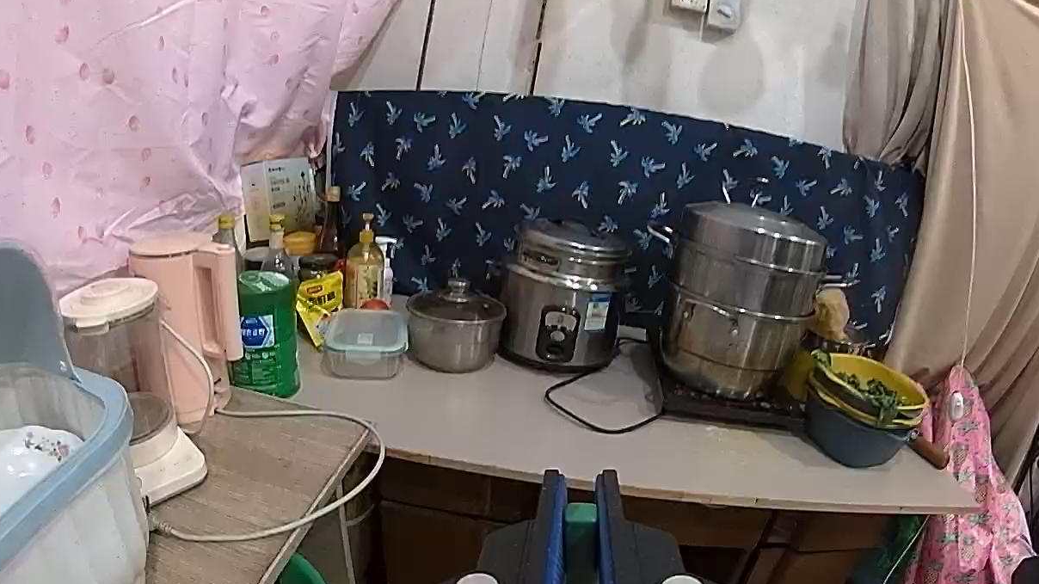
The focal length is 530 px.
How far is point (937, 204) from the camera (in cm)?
98.6
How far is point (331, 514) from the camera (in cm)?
72.1
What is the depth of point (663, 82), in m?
1.153
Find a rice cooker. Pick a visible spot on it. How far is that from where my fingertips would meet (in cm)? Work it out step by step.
Where the fingertips would meet: pixel (579, 484), depth: about 13.1 cm
Rice cooker: pixel (567, 271), depth: about 94.8 cm
Ahead = object depth - fingertip depth = 94.8 - 13.1 = 81.7 cm
Right of the fingertips: about -2.3 cm
Down from the fingertips: about -17.0 cm
Straight-line distance = sqrt(ahead^2 + right^2 + down^2) = sqrt(81.7^2 + (-2.3)^2 + (-17.0)^2) = 83.5 cm
